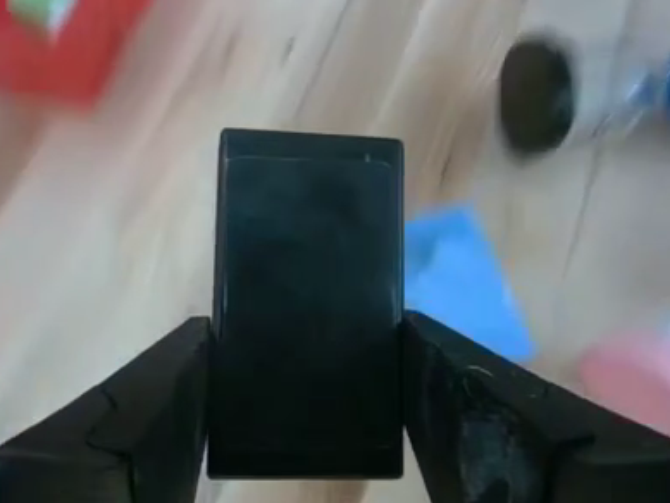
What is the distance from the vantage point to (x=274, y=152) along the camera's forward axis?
10.3 cm

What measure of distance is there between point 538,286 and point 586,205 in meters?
0.04

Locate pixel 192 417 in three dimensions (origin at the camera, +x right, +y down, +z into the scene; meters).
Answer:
(-0.022, 0.025, 0.083)

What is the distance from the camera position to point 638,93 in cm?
21.4

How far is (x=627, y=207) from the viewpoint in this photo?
23.4 cm

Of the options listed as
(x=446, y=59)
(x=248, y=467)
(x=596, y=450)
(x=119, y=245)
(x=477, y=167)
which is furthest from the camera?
(x=446, y=59)

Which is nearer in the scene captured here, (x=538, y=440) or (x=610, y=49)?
(x=538, y=440)

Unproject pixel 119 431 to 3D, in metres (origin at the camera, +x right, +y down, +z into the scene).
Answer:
(-0.024, 0.020, 0.059)

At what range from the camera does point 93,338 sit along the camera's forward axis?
199 millimetres

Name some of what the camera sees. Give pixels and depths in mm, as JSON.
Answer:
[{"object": "black block", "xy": [309, 300], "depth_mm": 101}]

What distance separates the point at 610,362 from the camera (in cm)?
18.1

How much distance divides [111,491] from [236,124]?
0.673 feet

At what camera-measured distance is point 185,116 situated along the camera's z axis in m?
0.24

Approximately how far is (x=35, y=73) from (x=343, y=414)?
0.602 feet

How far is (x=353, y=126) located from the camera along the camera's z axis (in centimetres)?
24.2

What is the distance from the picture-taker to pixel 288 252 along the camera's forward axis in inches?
3.97

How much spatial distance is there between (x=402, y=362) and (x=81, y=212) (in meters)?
0.17

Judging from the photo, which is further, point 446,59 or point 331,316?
point 446,59
